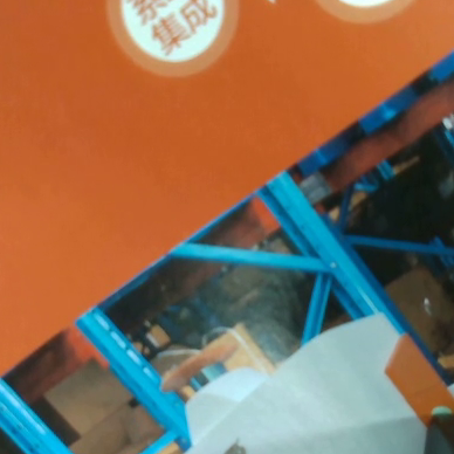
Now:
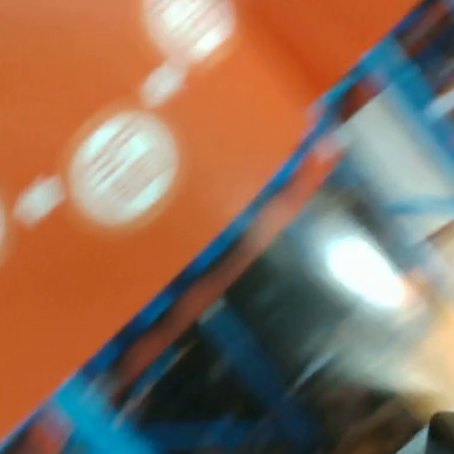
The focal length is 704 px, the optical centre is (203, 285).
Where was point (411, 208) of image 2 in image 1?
out of view
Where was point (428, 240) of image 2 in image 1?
out of view
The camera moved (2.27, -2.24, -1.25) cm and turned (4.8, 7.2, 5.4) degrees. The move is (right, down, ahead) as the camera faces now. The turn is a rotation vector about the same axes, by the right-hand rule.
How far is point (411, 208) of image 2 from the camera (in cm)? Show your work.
In image 1: out of view, so can't triangulate
Estimated depth ~ 13.4 cm
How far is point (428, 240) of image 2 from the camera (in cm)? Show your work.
In image 1: out of view, so can't triangulate
Estimated depth ~ 13.5 cm
